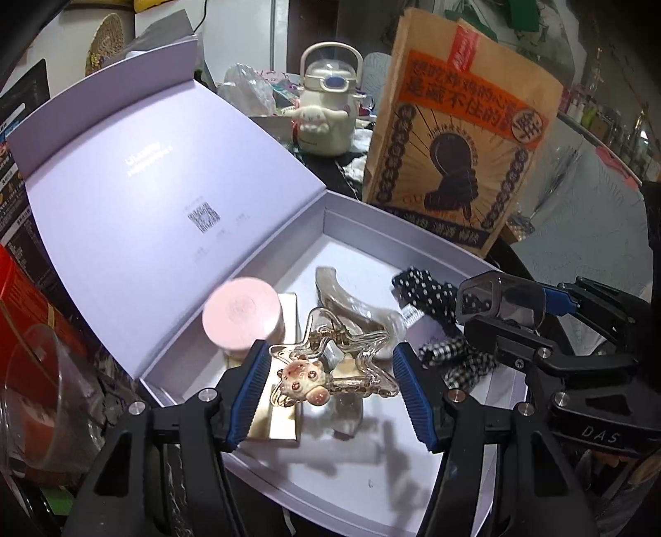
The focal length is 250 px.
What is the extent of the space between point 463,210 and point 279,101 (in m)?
0.51

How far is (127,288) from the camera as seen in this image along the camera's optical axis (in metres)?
0.12

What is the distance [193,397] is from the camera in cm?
7.1

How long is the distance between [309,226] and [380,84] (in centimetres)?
63.6

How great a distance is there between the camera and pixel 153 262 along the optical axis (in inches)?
5.36

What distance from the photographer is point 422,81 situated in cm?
13.7

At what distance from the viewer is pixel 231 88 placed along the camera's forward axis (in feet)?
0.80

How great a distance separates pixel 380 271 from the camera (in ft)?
0.80

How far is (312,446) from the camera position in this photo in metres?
0.15

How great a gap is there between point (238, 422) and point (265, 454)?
10.5 cm

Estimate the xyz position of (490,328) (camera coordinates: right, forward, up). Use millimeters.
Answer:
(81, 107, -25)

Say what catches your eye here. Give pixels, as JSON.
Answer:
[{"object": "clear star-shaped clip", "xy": [331, 364]}]

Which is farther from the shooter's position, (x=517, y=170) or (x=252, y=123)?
(x=252, y=123)

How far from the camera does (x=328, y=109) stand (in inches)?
11.97

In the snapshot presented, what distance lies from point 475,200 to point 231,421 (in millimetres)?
250

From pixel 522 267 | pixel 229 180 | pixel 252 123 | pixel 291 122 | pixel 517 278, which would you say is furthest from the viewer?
pixel 522 267

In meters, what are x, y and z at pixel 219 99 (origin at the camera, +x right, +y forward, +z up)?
(-0.117, 0.201, 0.191)

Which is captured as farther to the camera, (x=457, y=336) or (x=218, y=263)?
(x=457, y=336)
